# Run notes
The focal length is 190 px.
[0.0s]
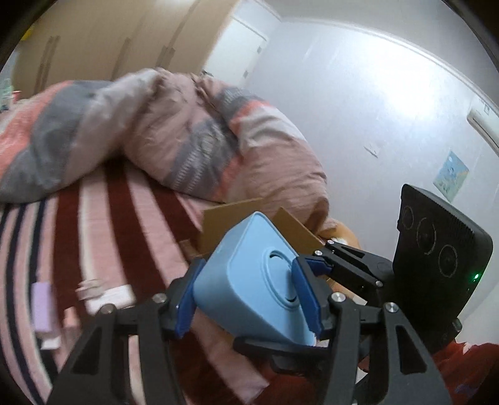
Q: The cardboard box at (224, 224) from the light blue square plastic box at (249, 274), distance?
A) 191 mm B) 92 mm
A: A
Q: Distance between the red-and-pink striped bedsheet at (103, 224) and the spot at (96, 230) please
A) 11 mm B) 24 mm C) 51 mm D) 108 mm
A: B
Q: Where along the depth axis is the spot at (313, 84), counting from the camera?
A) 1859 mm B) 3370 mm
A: A
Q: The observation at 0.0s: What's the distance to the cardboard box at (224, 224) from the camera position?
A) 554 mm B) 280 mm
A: B
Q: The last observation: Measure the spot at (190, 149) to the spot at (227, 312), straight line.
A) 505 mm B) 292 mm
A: A
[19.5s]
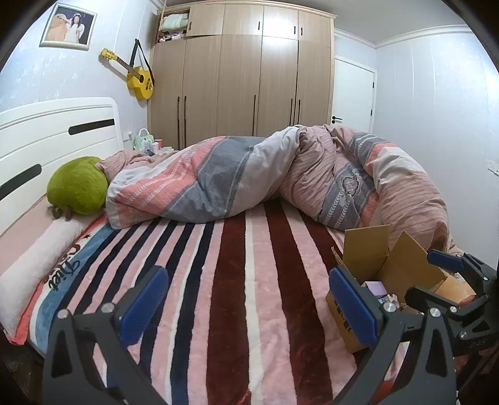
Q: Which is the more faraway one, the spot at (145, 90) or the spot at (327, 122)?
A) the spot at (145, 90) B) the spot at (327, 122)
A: B
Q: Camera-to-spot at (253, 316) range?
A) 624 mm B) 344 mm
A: B
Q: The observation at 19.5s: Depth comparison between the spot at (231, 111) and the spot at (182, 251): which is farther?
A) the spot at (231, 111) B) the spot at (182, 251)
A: A
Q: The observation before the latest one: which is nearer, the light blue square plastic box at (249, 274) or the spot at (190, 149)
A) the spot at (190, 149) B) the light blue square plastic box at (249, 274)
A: B
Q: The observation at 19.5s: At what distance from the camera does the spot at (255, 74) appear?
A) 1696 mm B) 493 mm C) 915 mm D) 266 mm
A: A
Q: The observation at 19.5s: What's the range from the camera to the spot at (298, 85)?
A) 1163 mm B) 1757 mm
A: B
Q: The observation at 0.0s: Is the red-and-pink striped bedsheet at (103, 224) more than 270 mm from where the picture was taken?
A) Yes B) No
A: A
